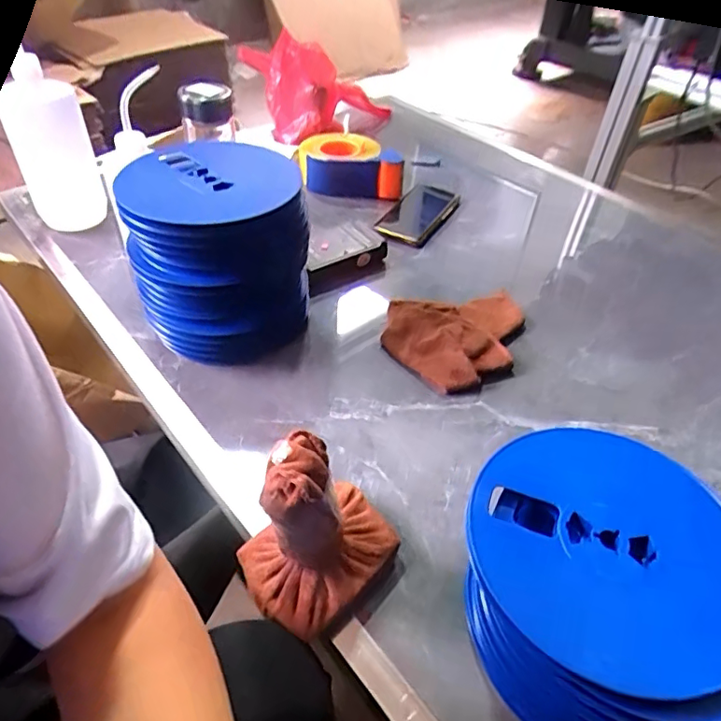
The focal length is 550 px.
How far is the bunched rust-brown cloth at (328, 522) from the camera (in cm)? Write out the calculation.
Endpoints: (272, 448), (387, 565)
Physical span ≈ 11.8 cm
Apparent span = √((387 − 272)² + (565 − 448)²) = 164 px
Distance = focal length × physical span ÷ apparent span = 550 × 11.8 ÷ 164 = 39.6 cm
